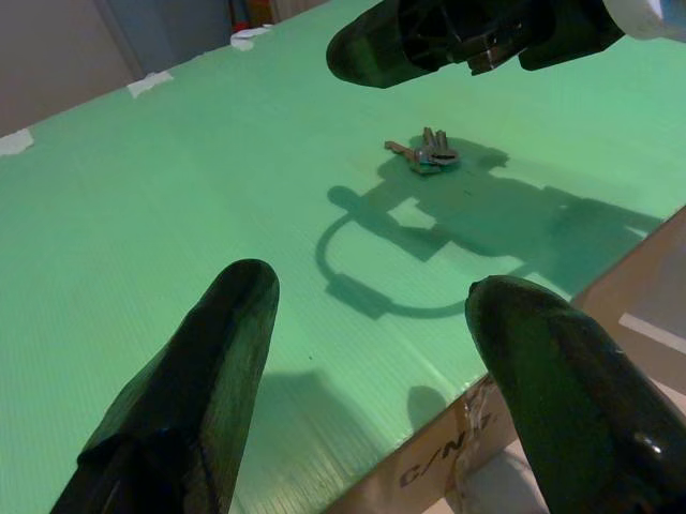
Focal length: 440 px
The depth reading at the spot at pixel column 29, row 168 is 388mm.
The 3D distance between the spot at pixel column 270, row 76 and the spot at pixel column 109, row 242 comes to 248mm.
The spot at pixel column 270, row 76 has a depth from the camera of 445mm.
